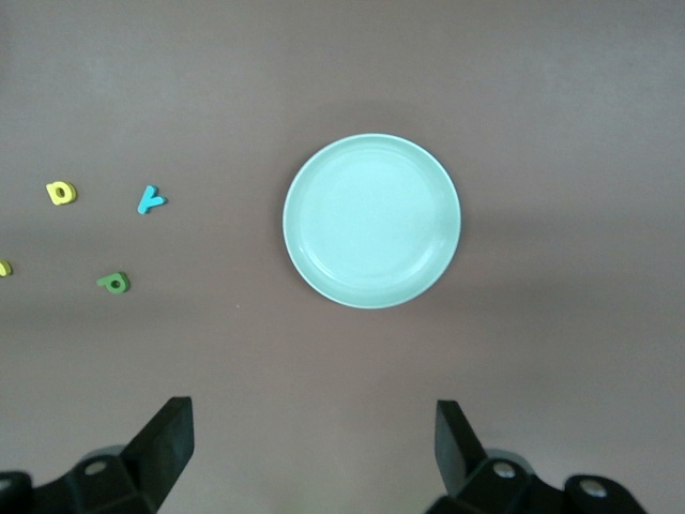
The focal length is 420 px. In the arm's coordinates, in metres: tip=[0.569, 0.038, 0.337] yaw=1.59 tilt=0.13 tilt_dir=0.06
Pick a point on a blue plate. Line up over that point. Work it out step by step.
Blue plate: at (371, 214)
Spot straight below the gripper: (331, 240)
Error right in the picture ≈ 0.047 m
Error up in the picture ≈ 0.029 m
Picture right, in the arm's axes = (cos(yaw), sin(yaw)) = (cos(1.59), sin(1.59)) = (-0.019, 1.000)
Picture up, in the arm's axes = (-sin(yaw), cos(yaw)) = (-1.000, -0.019)
Move = error right × picture right + error up × picture up = 0.047 × (-0.019, 1.000) + 0.029 × (-1.000, -0.019) = (-0.030, 0.046) m
New position = tip + move = (0.569, 0.038) + (-0.030, 0.046) = (0.539, 0.084) m
Length of the move = √((-0.030)² + 0.046²) = 0.055 m
Already lined up (within 0.02 m)? 0.055 ≥ 0.02, so no
